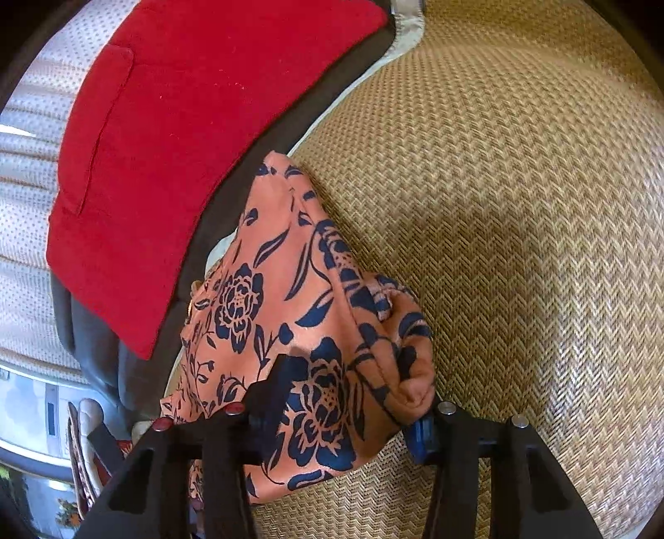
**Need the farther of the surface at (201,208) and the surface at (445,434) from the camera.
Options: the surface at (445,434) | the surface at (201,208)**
the surface at (201,208)

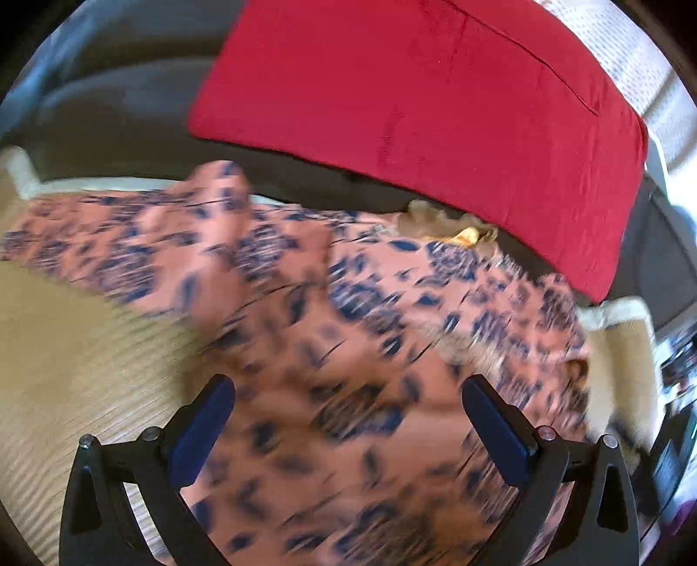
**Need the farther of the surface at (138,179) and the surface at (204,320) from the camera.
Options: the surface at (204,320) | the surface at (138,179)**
the surface at (138,179)

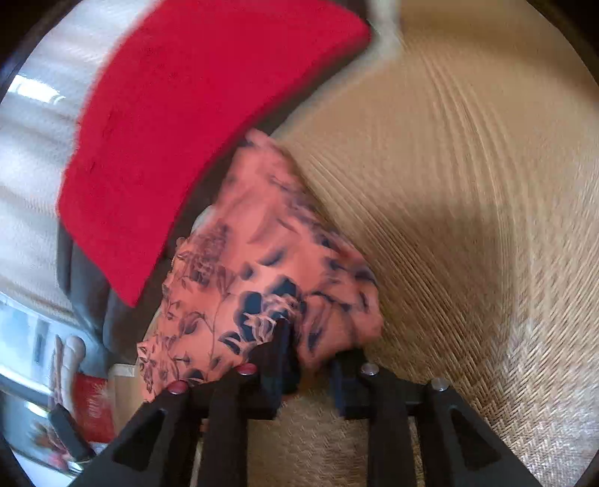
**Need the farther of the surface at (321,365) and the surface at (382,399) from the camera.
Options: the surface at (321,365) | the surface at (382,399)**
the surface at (321,365)

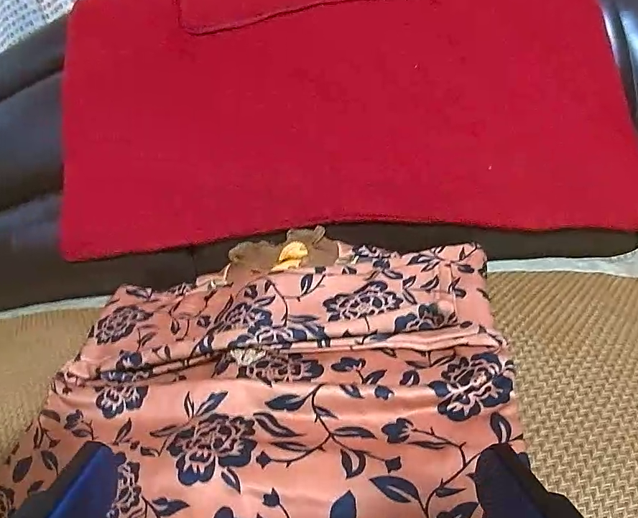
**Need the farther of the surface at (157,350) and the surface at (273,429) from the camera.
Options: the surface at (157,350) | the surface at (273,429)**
the surface at (157,350)

